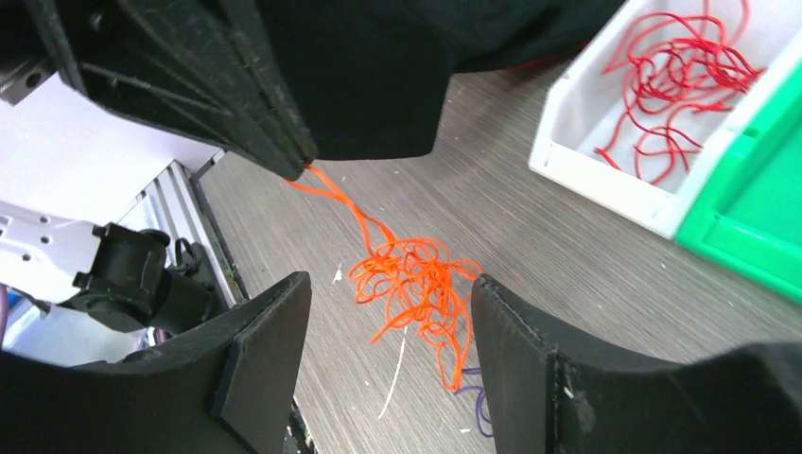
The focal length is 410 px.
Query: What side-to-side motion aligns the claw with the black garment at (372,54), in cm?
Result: left 1.3cm
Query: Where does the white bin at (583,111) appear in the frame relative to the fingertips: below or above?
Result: above
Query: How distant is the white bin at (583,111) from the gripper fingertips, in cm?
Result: 27.0cm
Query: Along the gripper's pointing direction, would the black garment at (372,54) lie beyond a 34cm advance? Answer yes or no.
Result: no
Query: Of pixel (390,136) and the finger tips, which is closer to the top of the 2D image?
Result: pixel (390,136)
